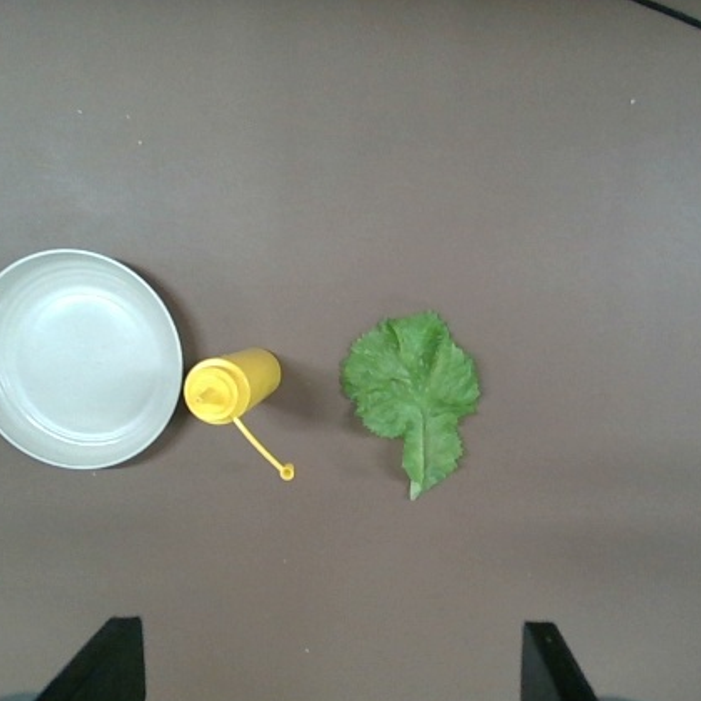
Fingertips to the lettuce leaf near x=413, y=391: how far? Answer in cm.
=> 42.6 cm
